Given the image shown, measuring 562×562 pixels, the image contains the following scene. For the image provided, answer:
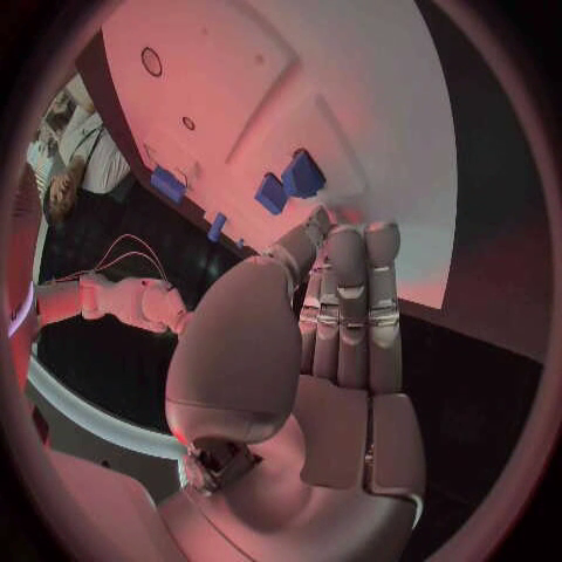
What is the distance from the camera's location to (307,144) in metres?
0.07

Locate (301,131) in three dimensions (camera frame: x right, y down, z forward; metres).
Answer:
(0.010, -0.064, 0.070)

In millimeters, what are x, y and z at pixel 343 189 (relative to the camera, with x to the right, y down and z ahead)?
(39, -46, 89)

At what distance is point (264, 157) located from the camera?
10.0 cm

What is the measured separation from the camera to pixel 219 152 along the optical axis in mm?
113

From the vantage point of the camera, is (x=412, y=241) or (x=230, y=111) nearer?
(x=230, y=111)

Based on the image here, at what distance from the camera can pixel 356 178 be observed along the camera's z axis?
78 millimetres

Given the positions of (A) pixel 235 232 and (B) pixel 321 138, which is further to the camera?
(A) pixel 235 232

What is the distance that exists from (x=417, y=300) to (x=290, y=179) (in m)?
0.19

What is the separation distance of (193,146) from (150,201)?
1.849 feet

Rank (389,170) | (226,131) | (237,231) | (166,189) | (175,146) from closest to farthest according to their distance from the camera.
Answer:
1. (389,170)
2. (226,131)
3. (175,146)
4. (166,189)
5. (237,231)

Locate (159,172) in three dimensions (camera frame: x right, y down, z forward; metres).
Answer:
(-0.193, -0.135, 0.179)

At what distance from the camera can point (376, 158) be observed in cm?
6.3

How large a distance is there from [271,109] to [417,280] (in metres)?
0.17

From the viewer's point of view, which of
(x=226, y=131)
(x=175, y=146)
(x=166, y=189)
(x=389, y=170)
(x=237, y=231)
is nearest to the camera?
(x=389, y=170)

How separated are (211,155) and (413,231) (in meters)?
0.18

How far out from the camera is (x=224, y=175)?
0.483 feet

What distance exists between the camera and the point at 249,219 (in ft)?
0.71

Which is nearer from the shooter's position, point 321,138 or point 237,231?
point 321,138

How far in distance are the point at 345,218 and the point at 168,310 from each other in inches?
14.99

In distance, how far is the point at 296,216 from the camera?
0.15 metres

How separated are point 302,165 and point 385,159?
0.04 meters

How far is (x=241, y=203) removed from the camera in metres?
0.19
